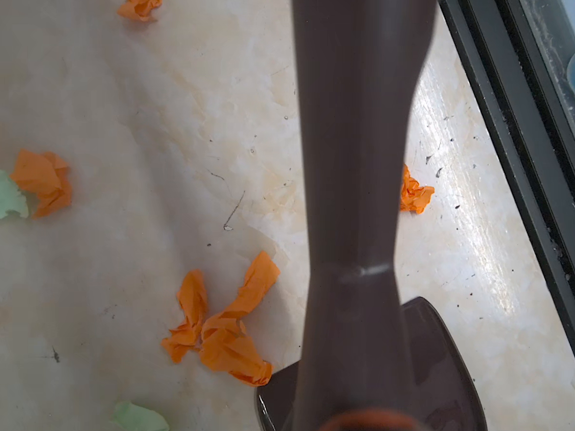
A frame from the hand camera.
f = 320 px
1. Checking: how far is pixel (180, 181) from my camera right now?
0.297m
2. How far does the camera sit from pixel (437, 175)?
0.257m
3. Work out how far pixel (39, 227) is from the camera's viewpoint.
0.318m
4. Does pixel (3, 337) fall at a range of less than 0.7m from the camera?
yep
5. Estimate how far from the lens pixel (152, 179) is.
0.301m
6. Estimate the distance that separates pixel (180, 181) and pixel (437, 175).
0.220m
